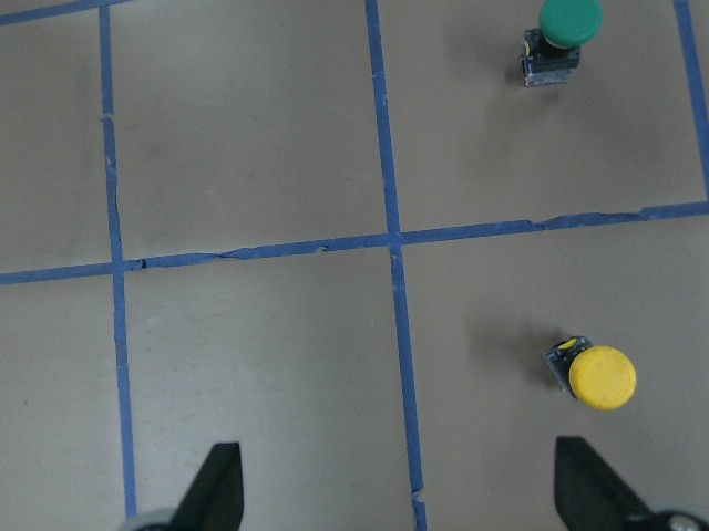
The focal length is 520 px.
Input: Any idea how far pixel column 443, row 413 is from pixel column 312, row 388?
Options: 104 mm | 460 mm | 219 mm
Output: 104 mm
Input: Depth estimate for pixel column 443, row 413, please.
Options: 222 mm | 69 mm | 398 mm | 124 mm
Output: 398 mm
Input: Report the depth value at pixel column 312, row 388.
Options: 909 mm | 612 mm | 1349 mm | 412 mm
Output: 412 mm
Input: Depth reading at pixel column 487, row 45?
Options: 1570 mm | 1001 mm | 407 mm | 639 mm
Output: 407 mm
Input: Work out how far pixel column 257, row 310 is from the camera's viewpoint.
Options: 129 mm | 762 mm | 233 mm | 422 mm
Output: 422 mm
Input: How far is pixel column 114, row 389 from where the picture was taken?
Options: 435 mm | 118 mm | 227 mm | 835 mm
Output: 435 mm
